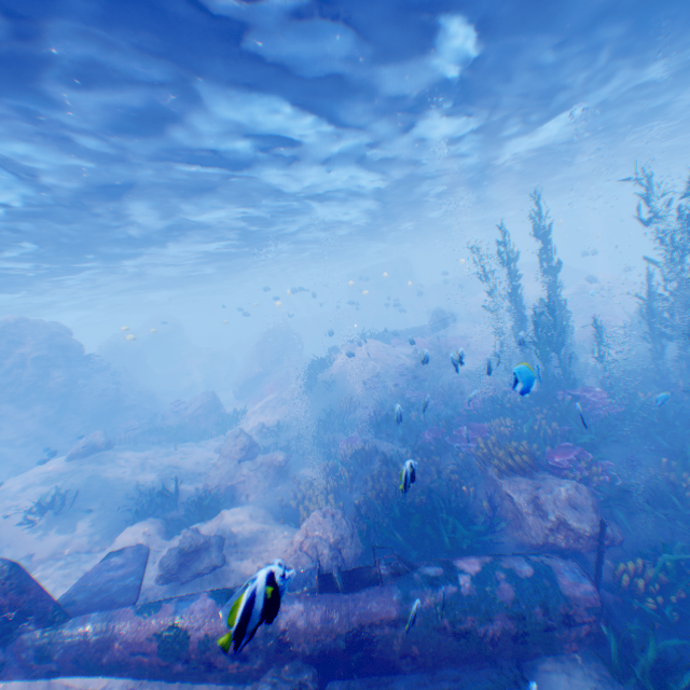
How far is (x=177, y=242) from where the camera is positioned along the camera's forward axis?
2225 cm

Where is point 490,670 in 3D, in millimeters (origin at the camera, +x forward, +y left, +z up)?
(5359, -2253, -5050)

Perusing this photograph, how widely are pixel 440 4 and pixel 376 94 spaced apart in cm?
324

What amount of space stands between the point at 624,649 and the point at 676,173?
53.9m

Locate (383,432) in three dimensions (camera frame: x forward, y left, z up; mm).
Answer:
(15672, -1739, -3991)

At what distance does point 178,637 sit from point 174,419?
18.7 m

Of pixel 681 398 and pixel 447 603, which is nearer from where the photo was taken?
pixel 447 603

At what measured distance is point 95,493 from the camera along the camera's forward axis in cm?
1335

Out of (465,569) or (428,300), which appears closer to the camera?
(465,569)

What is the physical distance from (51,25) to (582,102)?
19048 millimetres

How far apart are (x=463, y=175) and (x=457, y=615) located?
23067mm

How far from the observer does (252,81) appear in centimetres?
933

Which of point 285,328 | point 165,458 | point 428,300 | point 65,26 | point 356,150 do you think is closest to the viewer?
point 65,26

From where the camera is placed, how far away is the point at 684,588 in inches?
241

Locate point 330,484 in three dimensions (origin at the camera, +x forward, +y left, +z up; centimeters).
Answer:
(1173, 49, -475)

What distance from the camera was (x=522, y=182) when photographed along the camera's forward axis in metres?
27.5

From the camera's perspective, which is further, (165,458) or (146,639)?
(165,458)

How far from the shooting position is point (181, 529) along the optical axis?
36.7 ft

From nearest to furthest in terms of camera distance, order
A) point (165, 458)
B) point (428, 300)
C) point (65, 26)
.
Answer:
point (65, 26) → point (165, 458) → point (428, 300)

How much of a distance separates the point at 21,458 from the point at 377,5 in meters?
27.0

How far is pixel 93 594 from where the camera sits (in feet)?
21.4

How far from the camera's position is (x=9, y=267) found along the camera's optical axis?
19812 millimetres

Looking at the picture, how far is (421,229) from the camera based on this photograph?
3806 centimetres
